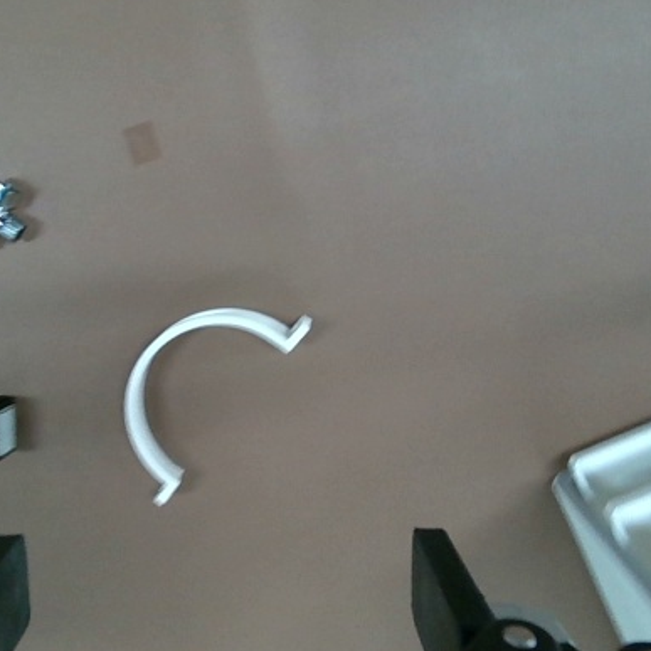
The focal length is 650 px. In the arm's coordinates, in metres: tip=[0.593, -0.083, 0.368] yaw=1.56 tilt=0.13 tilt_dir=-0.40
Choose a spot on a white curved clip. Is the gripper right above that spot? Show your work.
White curved clip: pixel (283, 337)
Spot straight below the gripper: (273, 281)
Offset right in the image ~ 0.007 m
Offset up in the image ~ -0.042 m
Image right, in the arm's axes = (cos(yaw), sin(yaw)) = (cos(1.56), sin(1.56)) = (0.011, 1.000)
Image up, in the arm's axes = (-sin(yaw), cos(yaw)) = (-1.000, 0.011)
Move = offset right * image right + offset up * image up = 0.007 * (0.011, 1.000) + (-0.042) * (-1.000, 0.011) = (0.042, 0.007) m
Target = tip + move = (0.593, -0.083) + (0.042, 0.007) = (0.635, -0.076) m
Distance to move = sqrt(0.042**2 + 0.007**2) = 0.043 m
Lined up (within 0.02 m)? 0.043 >= 0.02, so no
